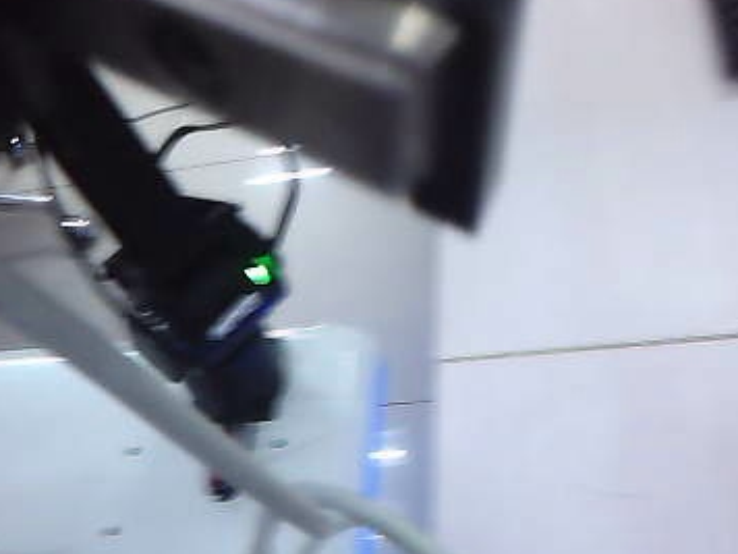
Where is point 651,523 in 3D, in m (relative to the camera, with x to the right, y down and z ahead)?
(0.138, 0.121, 0.464)

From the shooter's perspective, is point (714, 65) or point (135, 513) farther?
point (714, 65)

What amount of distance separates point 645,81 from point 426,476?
32.4 cm

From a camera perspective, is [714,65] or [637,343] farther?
[714,65]

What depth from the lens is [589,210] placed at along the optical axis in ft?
1.96

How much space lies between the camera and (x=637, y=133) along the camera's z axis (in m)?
0.63

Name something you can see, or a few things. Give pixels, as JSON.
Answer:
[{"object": "white charging cable", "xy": [67, 343]}]

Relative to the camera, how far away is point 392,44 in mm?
52

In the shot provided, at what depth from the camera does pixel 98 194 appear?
0.43 m

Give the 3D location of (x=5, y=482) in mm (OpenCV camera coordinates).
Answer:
(-222, 125, 578)

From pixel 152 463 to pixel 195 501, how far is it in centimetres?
4.2

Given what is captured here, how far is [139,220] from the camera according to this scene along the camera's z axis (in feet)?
1.47

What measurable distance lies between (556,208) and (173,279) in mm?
264

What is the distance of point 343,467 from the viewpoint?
53.0 centimetres

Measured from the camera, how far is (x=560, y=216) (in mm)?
600

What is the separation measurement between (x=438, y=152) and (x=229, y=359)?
44.9 cm

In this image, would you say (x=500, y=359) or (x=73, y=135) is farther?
(x=500, y=359)

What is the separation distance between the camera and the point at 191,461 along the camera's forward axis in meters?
0.55
